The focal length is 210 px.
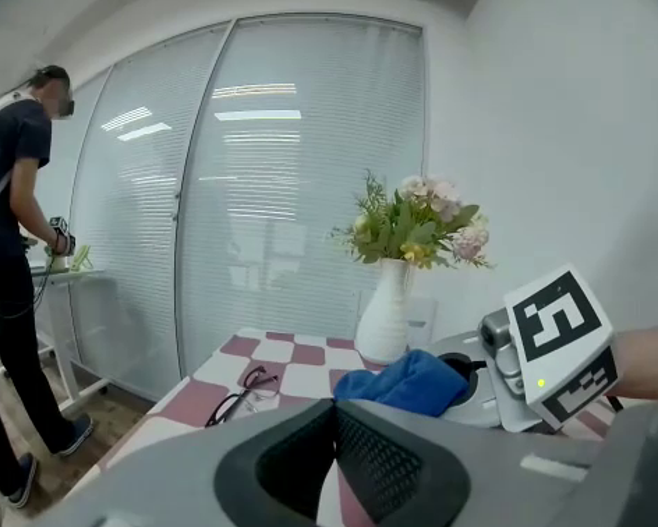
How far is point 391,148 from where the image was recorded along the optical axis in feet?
2.85

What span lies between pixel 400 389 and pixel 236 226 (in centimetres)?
91.7

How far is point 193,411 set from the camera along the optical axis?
7.00 inches

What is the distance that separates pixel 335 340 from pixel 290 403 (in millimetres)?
237

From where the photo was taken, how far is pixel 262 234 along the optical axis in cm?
88.2

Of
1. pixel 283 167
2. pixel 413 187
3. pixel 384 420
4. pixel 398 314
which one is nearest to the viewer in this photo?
pixel 384 420

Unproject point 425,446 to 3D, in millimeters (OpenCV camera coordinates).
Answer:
(33, 60, 50)

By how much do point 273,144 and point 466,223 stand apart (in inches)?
34.50

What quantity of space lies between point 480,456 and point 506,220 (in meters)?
1.07

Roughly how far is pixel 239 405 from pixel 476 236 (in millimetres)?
368

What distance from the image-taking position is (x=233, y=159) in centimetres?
87.9

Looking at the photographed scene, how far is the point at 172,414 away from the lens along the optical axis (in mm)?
164

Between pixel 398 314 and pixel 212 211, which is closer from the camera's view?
pixel 398 314

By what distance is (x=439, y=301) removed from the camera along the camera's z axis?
833mm

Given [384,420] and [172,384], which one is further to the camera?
[172,384]

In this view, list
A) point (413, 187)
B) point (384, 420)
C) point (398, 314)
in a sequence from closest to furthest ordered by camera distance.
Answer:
point (384, 420), point (413, 187), point (398, 314)

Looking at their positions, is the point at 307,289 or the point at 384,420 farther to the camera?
the point at 307,289

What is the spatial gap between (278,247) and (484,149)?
3.445 feet

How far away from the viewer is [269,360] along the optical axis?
0.33 metres

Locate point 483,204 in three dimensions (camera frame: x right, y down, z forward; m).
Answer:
(0.658, -0.277, 0.791)

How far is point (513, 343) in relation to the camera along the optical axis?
0.388ft

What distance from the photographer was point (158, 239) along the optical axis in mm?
878

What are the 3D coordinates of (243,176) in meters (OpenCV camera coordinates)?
(-0.373, -0.391, 0.880)
